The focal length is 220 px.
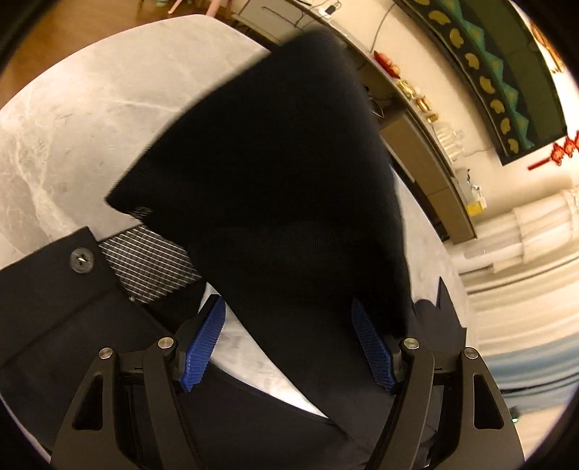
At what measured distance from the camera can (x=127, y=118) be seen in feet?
0.39

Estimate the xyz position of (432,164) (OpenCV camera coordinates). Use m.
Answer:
(0.915, -0.467, 1.125)

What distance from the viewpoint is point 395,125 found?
3.490ft

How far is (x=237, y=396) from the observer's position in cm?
10.9

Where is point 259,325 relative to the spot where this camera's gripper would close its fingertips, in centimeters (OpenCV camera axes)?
(-1.6, 1.9, 0.1)

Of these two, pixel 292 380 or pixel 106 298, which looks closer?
pixel 106 298

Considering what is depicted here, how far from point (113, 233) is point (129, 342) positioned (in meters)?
0.06

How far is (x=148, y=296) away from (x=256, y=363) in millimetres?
77

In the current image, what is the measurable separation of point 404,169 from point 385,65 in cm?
69.2

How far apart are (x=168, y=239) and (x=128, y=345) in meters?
0.07

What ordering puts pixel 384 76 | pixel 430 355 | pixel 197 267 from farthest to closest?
pixel 384 76 → pixel 197 267 → pixel 430 355

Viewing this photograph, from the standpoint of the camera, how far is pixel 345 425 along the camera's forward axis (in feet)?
0.43

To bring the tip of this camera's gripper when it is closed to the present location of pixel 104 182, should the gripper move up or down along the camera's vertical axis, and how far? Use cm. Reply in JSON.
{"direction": "up", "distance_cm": 7.1}

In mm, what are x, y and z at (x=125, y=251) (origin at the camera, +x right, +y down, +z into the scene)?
(-90, 7, 102)

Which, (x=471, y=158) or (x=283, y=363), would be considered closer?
(x=283, y=363)

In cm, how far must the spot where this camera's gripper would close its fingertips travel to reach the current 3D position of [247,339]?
3.7

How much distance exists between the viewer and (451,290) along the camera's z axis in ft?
1.14

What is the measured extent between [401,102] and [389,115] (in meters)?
0.12

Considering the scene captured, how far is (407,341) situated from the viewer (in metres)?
0.07

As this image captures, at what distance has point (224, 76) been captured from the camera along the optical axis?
0.607 ft

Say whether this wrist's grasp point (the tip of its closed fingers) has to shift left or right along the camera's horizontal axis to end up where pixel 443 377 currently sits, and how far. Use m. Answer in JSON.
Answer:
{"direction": "right", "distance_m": 0.059}

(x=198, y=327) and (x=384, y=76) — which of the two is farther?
(x=384, y=76)

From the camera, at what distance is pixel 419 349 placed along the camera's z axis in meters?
0.07

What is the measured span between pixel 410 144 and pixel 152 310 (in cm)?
142.8

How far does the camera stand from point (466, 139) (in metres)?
1.11

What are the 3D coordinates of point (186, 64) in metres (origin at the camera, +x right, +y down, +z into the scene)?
(-0.103, -0.182, 0.162)

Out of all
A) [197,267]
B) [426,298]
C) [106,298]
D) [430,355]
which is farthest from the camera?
[426,298]
